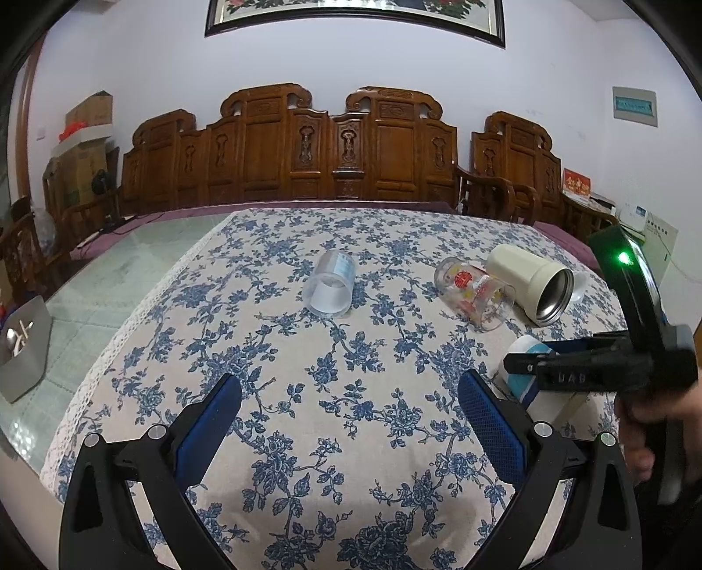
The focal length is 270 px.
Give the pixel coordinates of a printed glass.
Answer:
(476, 293)

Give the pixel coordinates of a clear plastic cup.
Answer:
(331,285)

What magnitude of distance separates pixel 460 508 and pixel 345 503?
83mm

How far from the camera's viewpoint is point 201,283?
37.4 cm

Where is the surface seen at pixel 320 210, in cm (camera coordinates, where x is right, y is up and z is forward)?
(-8.2, 24.2, 71.7)

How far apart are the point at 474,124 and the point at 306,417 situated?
1657mm

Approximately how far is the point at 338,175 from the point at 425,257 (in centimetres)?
99.5

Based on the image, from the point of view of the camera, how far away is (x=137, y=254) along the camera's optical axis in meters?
0.488

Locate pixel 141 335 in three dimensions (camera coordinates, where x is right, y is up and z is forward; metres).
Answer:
(-0.269, -0.048, 0.268)

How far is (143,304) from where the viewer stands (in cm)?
32.3

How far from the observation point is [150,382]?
21.1cm

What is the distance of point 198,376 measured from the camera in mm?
228

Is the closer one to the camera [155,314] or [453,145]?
[155,314]

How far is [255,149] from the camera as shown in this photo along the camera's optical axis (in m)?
1.217

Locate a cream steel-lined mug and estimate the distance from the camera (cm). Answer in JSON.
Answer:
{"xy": [533, 280], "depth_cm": 29.1}

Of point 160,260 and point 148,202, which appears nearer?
point 160,260

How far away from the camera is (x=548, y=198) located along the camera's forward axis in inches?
50.97

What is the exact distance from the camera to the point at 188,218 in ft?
2.271

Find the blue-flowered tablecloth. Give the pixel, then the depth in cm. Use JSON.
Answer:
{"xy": [272, 350], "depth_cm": 26.7}

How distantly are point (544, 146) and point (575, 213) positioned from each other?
0.471 meters
